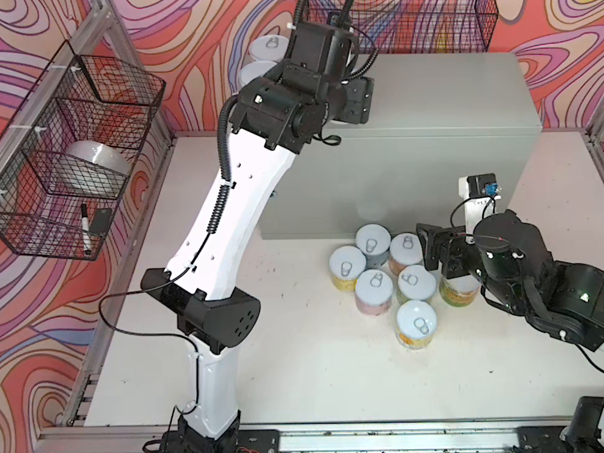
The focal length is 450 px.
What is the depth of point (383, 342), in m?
0.876
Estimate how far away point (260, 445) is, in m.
0.747
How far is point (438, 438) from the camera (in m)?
0.781
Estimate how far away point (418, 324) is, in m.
0.834
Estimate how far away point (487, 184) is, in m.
0.590
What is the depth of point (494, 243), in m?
0.495
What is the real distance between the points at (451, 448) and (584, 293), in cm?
44.6
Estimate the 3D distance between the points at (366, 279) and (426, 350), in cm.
17.7
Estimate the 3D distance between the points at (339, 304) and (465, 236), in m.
0.411
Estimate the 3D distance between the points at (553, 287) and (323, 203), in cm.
54.9
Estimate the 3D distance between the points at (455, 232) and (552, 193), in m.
0.620
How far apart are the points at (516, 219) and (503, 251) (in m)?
0.044
